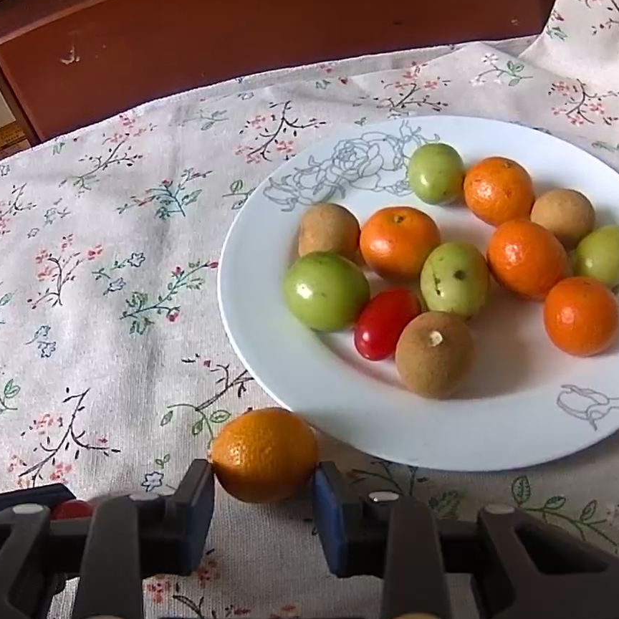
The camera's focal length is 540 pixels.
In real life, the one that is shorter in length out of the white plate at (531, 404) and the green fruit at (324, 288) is the green fruit.
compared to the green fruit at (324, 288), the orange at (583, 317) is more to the right in this shot.
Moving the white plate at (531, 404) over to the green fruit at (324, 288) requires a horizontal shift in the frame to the left.
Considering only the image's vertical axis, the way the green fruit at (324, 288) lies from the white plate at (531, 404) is up.
